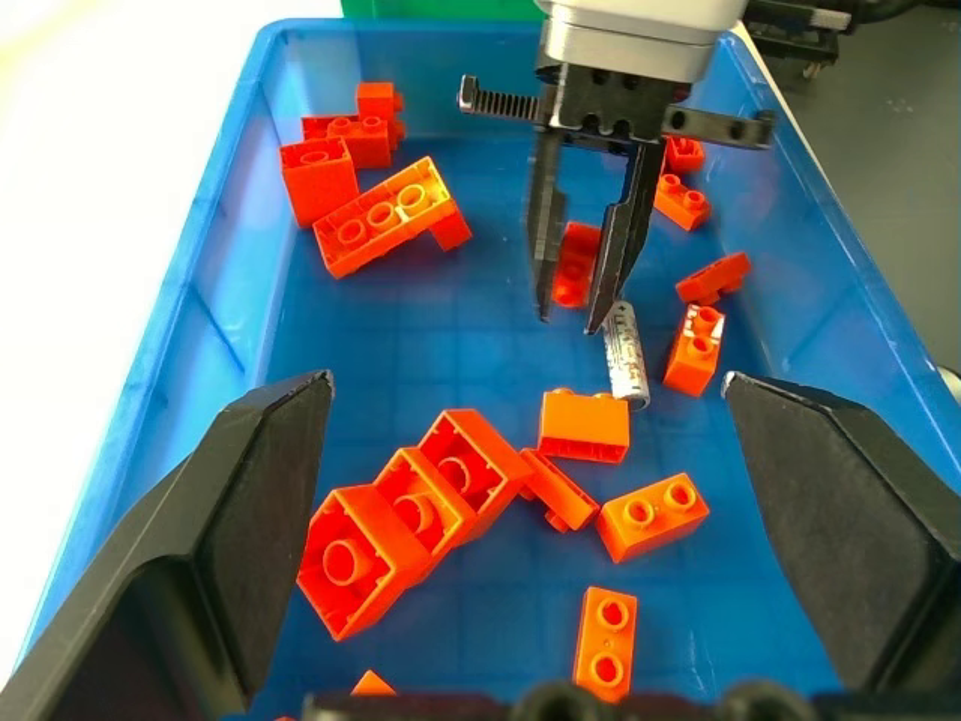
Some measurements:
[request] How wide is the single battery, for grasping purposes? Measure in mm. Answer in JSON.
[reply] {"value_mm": 14}
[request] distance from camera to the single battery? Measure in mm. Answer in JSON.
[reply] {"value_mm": 221}
